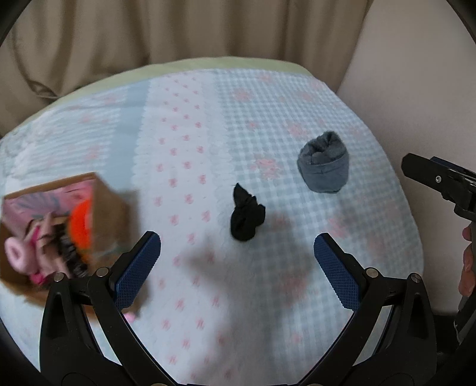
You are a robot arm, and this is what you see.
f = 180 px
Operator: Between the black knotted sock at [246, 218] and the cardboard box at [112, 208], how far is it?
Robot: Looks like 16.6 centimeters.
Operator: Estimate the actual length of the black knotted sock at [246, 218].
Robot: Looks like 6.1 centimeters.
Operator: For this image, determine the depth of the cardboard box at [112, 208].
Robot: The depth is 18.5 centimeters.
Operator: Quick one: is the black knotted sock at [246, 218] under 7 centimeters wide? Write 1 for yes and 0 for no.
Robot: 1
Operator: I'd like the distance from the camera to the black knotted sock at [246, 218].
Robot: The black knotted sock at [246, 218] sits about 21.7 centimeters away.
